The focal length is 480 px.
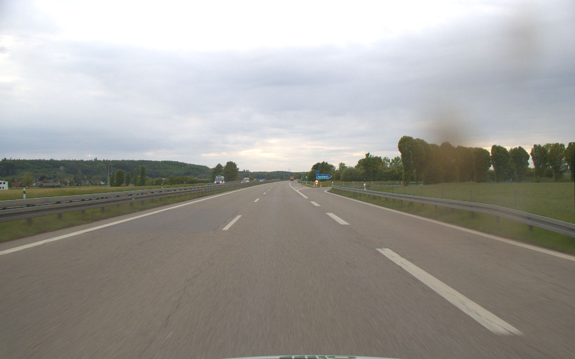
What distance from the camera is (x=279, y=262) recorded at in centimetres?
898

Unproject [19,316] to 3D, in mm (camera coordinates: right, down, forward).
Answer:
(-3044, 1485, 5395)

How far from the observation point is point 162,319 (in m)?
5.30

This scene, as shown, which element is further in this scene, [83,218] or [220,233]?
[83,218]

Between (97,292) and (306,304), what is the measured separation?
9.27 ft

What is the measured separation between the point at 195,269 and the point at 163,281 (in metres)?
0.97

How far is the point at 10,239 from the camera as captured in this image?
38.5 feet

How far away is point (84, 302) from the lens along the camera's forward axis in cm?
595

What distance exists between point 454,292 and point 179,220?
1285 cm

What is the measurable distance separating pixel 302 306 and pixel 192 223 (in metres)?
11.5

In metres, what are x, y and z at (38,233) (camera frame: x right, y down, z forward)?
(-6.99, 1.49, 13.32)

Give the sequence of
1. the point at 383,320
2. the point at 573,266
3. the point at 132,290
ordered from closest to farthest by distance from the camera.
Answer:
the point at 383,320 < the point at 132,290 < the point at 573,266

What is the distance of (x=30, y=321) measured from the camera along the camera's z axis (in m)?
5.22

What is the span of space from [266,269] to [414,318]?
338cm

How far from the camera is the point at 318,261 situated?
9.08 meters

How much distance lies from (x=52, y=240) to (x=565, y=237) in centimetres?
1243

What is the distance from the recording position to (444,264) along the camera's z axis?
8.97 m

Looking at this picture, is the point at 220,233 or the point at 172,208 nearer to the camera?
the point at 220,233

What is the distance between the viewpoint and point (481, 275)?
785 centimetres

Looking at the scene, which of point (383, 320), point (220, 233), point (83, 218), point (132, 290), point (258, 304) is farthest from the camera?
point (83, 218)

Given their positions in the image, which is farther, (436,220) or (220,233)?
(436,220)

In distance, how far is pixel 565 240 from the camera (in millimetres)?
11171

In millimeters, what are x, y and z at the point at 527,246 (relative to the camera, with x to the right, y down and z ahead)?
(5565, 1581, 11448)
